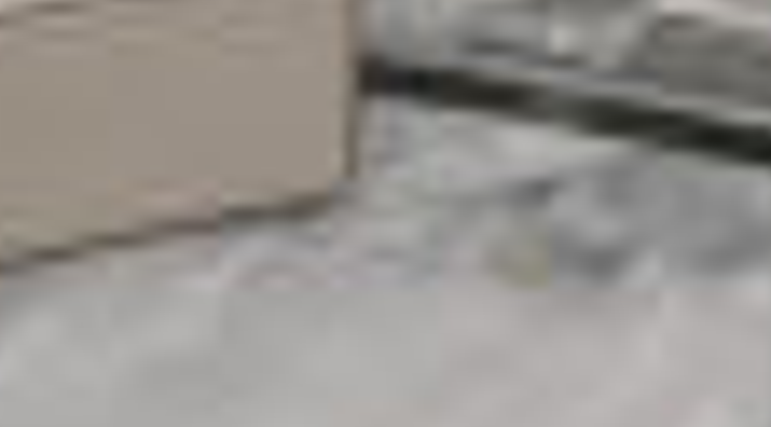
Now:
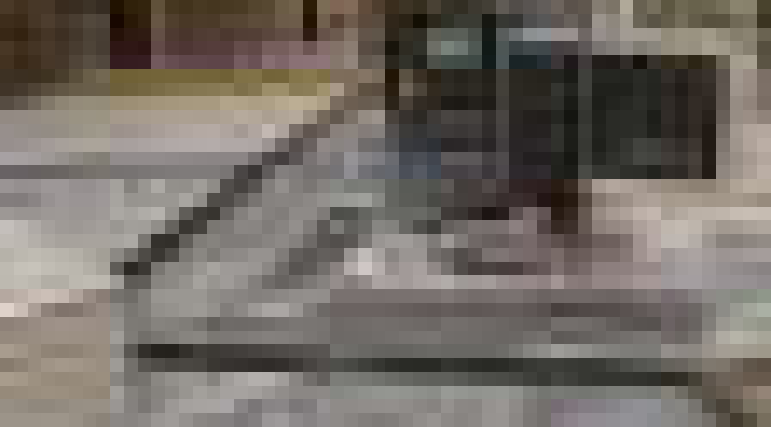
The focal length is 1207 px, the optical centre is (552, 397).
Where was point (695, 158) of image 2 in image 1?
out of view
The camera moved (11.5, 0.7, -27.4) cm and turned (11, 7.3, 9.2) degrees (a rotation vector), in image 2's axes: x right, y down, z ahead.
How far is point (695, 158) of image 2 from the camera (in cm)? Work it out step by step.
Match in image 1: out of view, so can't triangulate
Estimated depth ~ 85.5 cm
